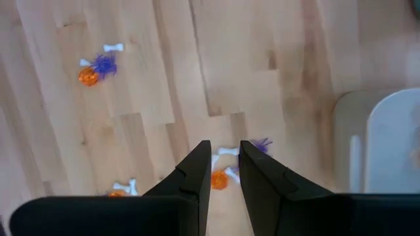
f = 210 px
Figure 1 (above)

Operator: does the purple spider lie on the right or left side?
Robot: left
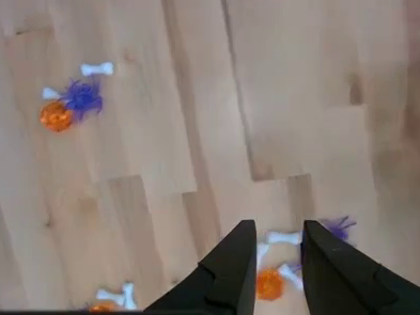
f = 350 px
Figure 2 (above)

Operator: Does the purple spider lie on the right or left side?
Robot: left
